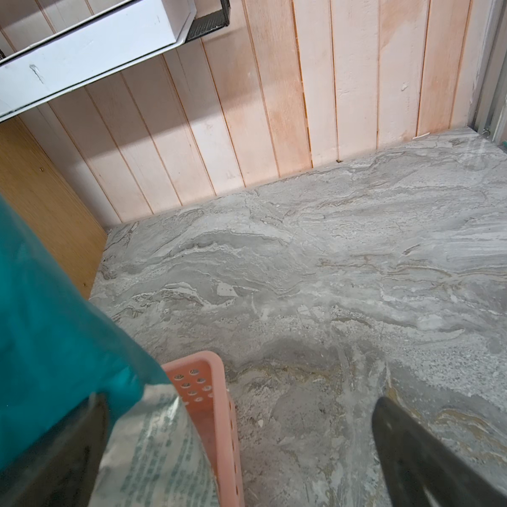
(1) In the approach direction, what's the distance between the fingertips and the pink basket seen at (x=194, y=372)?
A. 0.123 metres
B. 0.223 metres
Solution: A. 0.123 metres
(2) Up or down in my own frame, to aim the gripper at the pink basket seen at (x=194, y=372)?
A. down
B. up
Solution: A. down
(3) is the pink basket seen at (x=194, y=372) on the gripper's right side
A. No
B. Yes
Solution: A. No
